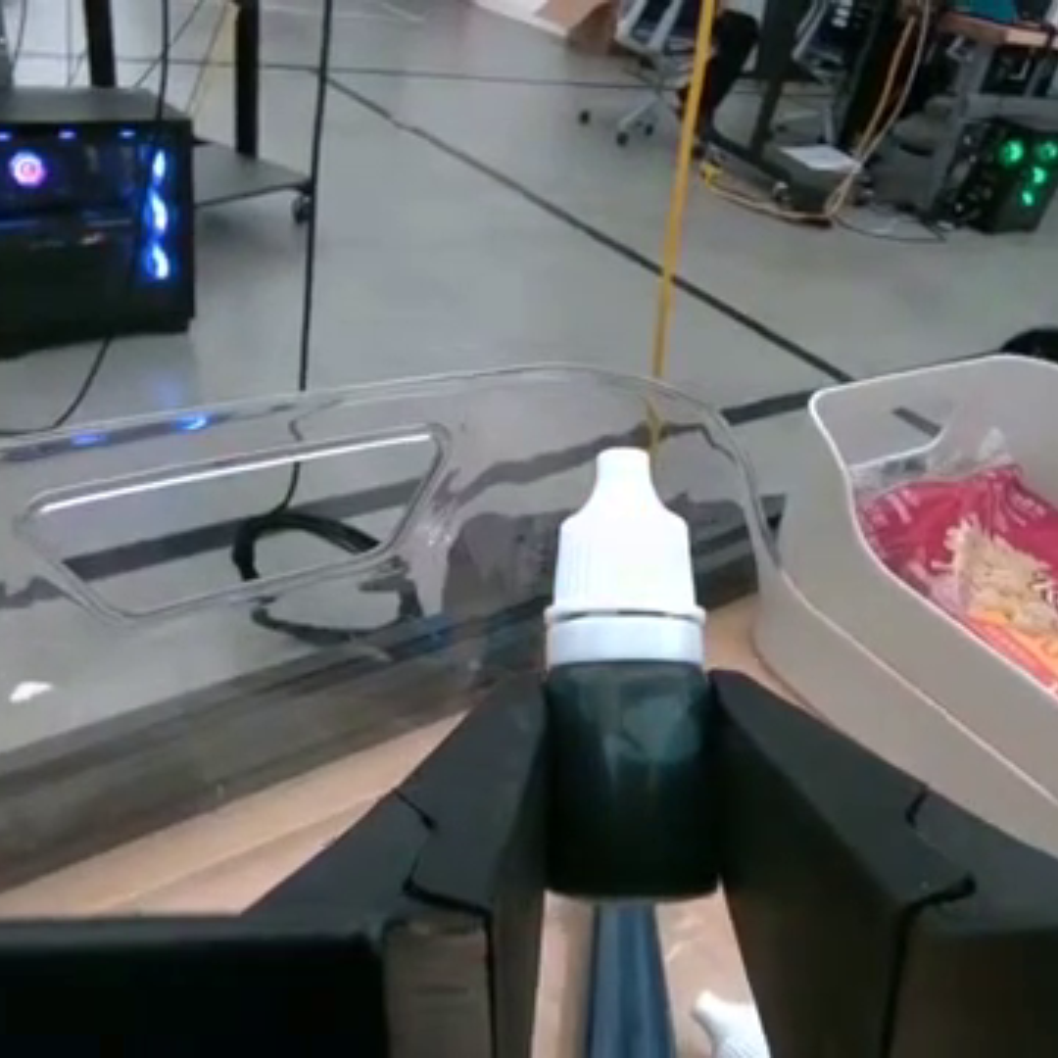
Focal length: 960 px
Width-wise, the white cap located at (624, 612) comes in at 1.4 centimetres.
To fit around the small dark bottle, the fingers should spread 1.6 centimetres.
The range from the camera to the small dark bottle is 9.5 centimetres.
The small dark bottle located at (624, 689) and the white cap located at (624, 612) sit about 0.8 centimetres from each other.
